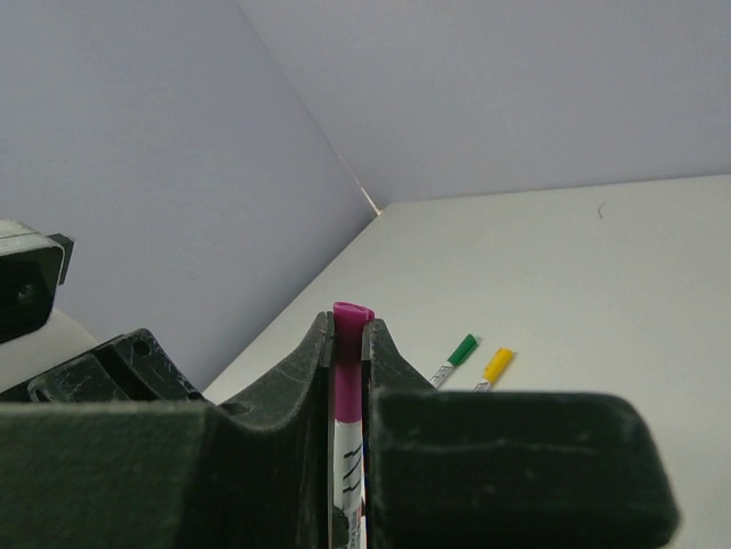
I need to know which of point (380, 214) and point (81, 73) is farther from the camera. Return JSON.
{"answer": "point (380, 214)"}
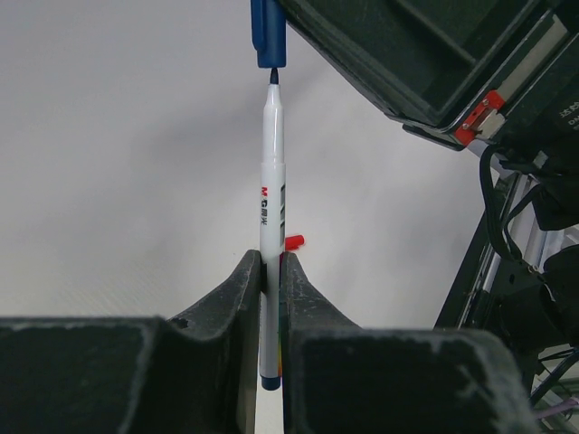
I need to know which of point (127, 173) and point (528, 119) is farther from the camera. Return JSON.
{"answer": "point (127, 173)"}
